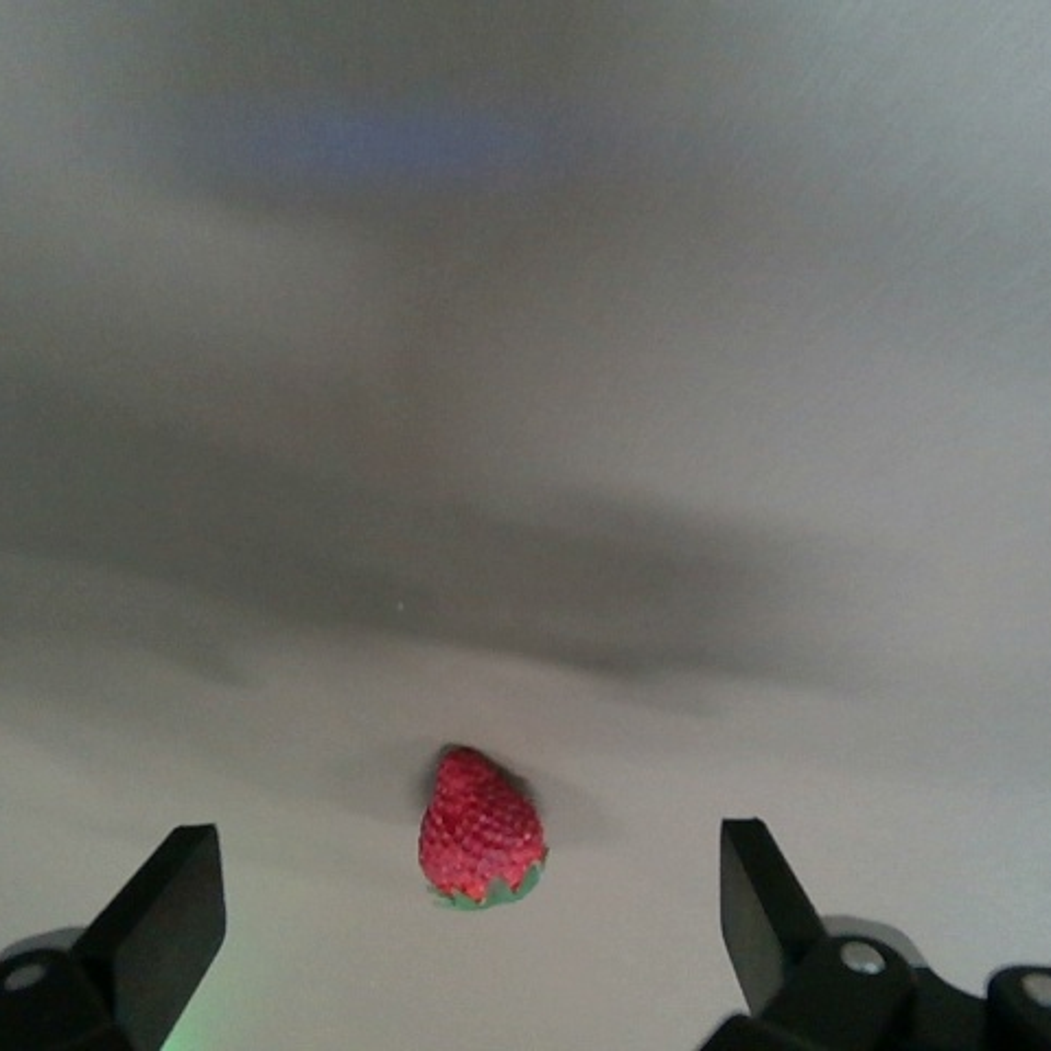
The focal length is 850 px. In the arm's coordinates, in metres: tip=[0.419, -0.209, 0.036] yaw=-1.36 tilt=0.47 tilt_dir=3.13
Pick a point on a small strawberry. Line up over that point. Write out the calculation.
Small strawberry: pixel (482, 852)
Where the gripper would land: (499, 692)
Gap right in the picture ≈ -0.003 m
Gap up in the picture ≈ -0.035 m
Picture right, in the arm's axes = (cos(yaw), sin(yaw)) = (cos(-1.36), sin(-1.36)) = (0.209, -0.978)
Picture up, in the arm's axes = (-sin(yaw), cos(yaw)) = (0.978, 0.209)
Move = gap right × picture right + gap up × picture up = -0.003 × (0.209, -0.978) + (-0.035) × (0.978, 0.209) = (-0.035, -0.004) m
Target = tip + move = (0.419, -0.209) + (-0.035, -0.004) = (0.384, -0.213) m
Length of the move = √((-0.035)² + (-0.004)²) = 0.035 m
Already lined up (within 0.02 m)? 0.035 ≥ 0.02, so no
